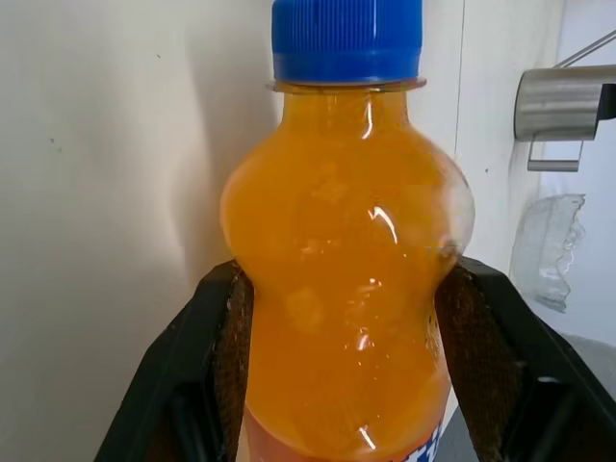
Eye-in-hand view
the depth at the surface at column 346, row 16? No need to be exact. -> 0.07m
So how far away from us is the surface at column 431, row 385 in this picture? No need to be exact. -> 0.09m
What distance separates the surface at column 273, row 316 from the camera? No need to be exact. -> 0.09m
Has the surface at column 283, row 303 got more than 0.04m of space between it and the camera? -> Yep
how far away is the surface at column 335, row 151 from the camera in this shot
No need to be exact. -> 0.08m
